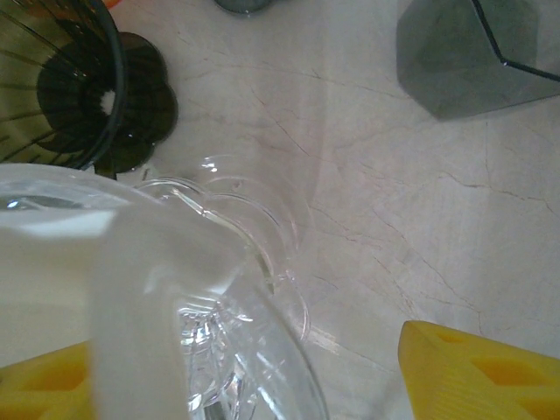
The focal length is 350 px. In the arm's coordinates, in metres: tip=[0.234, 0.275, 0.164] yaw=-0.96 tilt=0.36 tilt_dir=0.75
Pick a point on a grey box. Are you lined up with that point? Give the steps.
Grey box: pixel (472, 61)
Spot straight below the gripper: (292, 239)
Error right in the picture ~ 0.079 m
Error up in the picture ~ 0.091 m
Picture right, in the arm's axes = (cos(yaw), sin(yaw)) = (cos(-0.96), sin(-0.96)) = (0.574, -0.819)
Picture up, in the arm's axes = (-sin(yaw), cos(yaw)) = (0.819, 0.574)
Move = error right * picture right + error up * picture up = 0.079 * (0.574, -0.819) + 0.091 * (0.819, 0.574) = (0.120, -0.012) m
Target = tip + move = (0.234, 0.275) + (0.120, -0.012) = (0.354, 0.263) m
Length of the move = sqrt(0.120**2 + (-0.012)**2) = 0.121 m
Lined up (within 0.02 m)? 0.121 >= 0.02, so no
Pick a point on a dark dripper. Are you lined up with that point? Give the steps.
Dark dripper: pixel (61, 87)
Spot straight below the gripper: (292, 239)
Error right in the picture ~ -0.147 m
Error up in the picture ~ 0.104 m
Picture right, in the arm's axes = (cos(yaw), sin(yaw)) = (cos(-0.96), sin(-0.96)) = (0.574, -0.819)
Picture up, in the arm's axes = (-sin(yaw), cos(yaw)) = (0.819, 0.574)
Move = error right * picture right + error up * picture up = -0.147 * (0.574, -0.819) + 0.104 * (0.819, 0.574) = (0.001, 0.180) m
Target = tip + move = (0.234, 0.275) + (0.001, 0.180) = (0.235, 0.455) m
Length of the move = sqrt(0.001**2 + 0.180**2) = 0.180 m
Lined up (within 0.02 m)? 0.180 >= 0.02, so no
